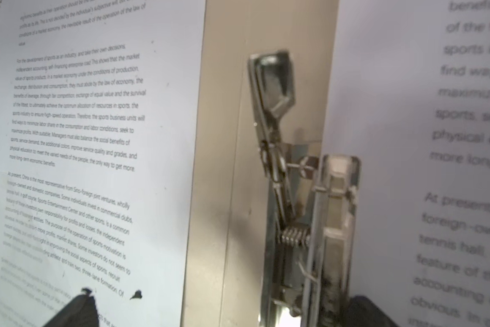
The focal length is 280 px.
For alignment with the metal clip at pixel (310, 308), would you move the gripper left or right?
right
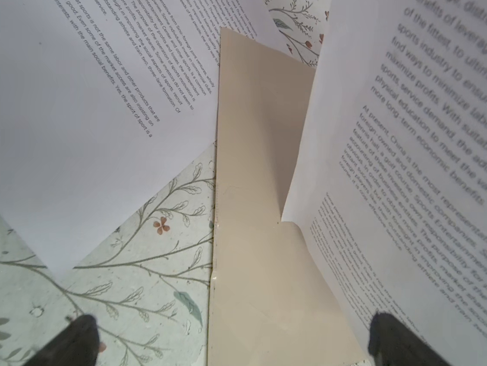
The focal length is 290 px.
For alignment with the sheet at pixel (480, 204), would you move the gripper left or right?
right
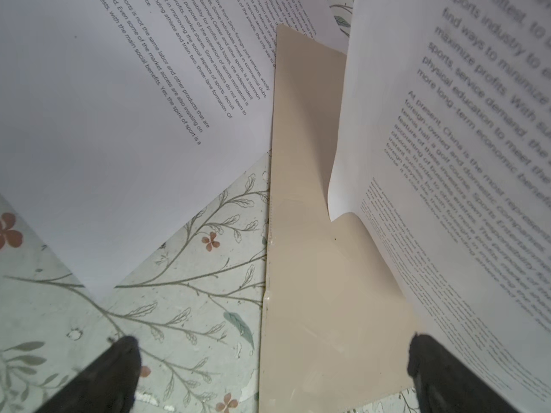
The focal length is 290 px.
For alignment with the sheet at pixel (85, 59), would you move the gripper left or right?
left
